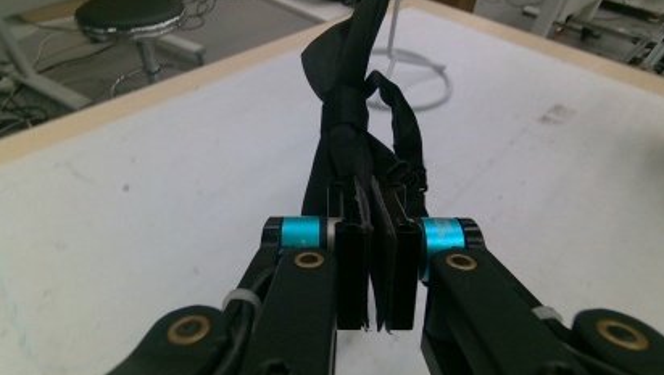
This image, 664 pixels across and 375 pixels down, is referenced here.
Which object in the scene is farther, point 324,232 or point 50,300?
point 50,300

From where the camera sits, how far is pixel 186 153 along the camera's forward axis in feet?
0.999

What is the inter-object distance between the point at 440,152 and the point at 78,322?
29.9 centimetres

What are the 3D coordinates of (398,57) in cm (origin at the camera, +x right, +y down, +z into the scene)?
(8.6, -16.8, 45.0)

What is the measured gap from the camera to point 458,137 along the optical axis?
13.41 inches

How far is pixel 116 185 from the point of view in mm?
275

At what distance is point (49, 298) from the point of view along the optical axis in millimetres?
209

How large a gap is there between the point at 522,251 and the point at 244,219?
204 mm

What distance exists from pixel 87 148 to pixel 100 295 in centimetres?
15.2

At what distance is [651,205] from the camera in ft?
0.957

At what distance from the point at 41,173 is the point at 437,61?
1.420ft

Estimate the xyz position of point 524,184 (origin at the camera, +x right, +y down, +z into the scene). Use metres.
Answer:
(0.165, -0.003, 0.301)

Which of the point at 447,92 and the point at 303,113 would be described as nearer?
the point at 303,113

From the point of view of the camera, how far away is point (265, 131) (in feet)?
1.088

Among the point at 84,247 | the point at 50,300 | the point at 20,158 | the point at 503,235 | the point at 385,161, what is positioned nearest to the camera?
the point at 385,161

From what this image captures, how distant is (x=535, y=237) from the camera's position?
0.261 metres

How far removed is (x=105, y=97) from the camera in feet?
4.787

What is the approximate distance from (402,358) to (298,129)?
0.218 m

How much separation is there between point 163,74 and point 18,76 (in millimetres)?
615

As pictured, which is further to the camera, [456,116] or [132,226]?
[456,116]

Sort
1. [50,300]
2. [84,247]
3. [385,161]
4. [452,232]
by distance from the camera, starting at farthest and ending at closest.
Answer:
[84,247] > [50,300] > [385,161] > [452,232]

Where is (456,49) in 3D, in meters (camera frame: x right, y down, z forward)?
(0.170, -0.188, 0.475)

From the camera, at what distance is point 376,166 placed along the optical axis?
12.4 cm
